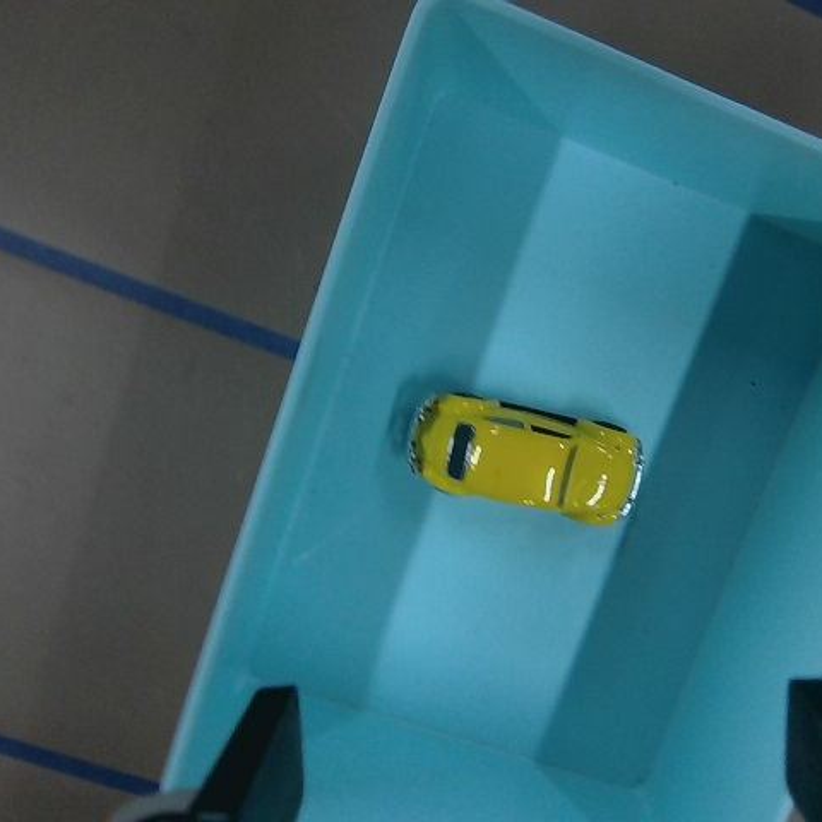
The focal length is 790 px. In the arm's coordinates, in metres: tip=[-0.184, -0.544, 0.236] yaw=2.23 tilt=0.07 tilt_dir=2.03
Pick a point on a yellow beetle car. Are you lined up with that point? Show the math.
Yellow beetle car: pixel (494, 449)
Going straight down, the gripper lands at: (479, 493)
Gap right in the image ≈ 0.007 m
Gap up in the image ≈ 0.021 m
Image right, in the arm's axes = (cos(yaw), sin(yaw)) = (cos(2.23), sin(2.23)) = (-0.612, 0.790)
Image up, in the arm's axes = (-sin(yaw), cos(yaw)) = (-0.790, -0.612)
Move = gap right * image right + gap up * image up = 0.007 * (-0.612, 0.790) + 0.021 * (-0.790, -0.612) = (-0.021, -0.007) m
Target = tip + move = (-0.184, -0.544) + (-0.021, -0.007) = (-0.205, -0.551) m
Length of the move = sqrt((-0.021)^2 + (-0.007)^2) = 0.022 m
Lined up (within 0.02 m)? 0.022 >= 0.02, so no
